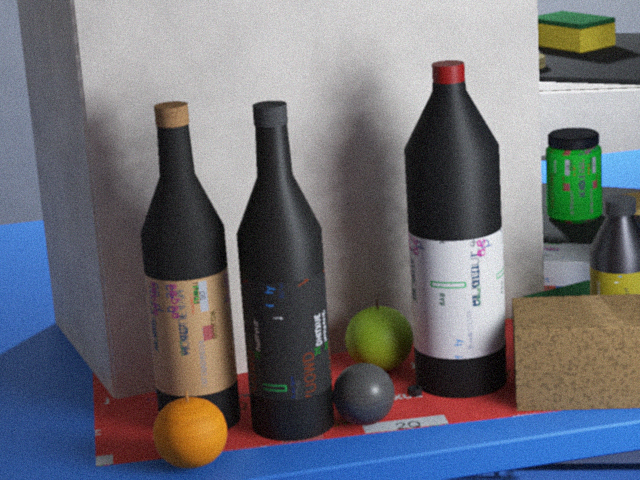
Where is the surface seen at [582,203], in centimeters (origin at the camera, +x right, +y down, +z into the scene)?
(32.3, -4.5, 198.7)

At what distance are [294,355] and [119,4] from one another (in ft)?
1.175

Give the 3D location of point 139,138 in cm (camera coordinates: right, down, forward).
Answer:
(-16.9, -9.5, 151.1)

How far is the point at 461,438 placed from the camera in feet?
4.699

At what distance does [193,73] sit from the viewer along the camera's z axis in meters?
1.515

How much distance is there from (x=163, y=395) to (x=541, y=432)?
34.3 cm

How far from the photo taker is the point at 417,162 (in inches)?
57.67

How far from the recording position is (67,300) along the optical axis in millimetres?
1707

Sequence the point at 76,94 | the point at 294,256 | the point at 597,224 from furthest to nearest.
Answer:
the point at 597,224
the point at 76,94
the point at 294,256

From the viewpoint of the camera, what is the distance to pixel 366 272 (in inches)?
64.49

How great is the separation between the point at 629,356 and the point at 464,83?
288 mm

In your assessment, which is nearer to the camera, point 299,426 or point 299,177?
point 299,426

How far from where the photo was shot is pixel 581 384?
1.466 meters

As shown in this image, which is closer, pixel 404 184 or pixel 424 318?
pixel 424 318

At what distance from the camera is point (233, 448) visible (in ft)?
4.732

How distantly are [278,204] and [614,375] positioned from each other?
0.345m

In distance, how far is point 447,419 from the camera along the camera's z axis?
57.98 inches
